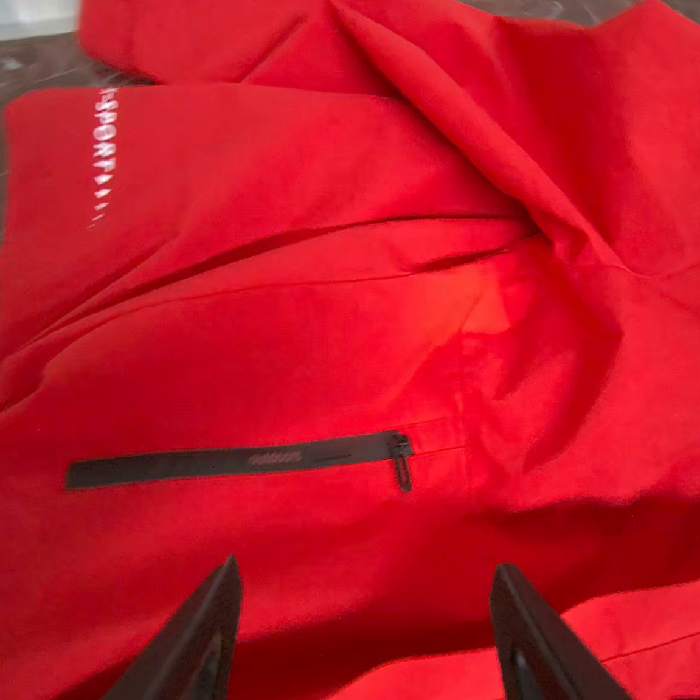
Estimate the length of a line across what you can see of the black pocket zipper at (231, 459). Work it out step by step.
Physical size ≈ 15.8 cm
Edges: (105, 458), (407, 462)
Size in the image = sqrt((407 - 105)^2 + (462 - 458)^2) = 302 px
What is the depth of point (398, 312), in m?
0.238
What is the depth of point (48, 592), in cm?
17.8
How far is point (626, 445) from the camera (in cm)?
23.3
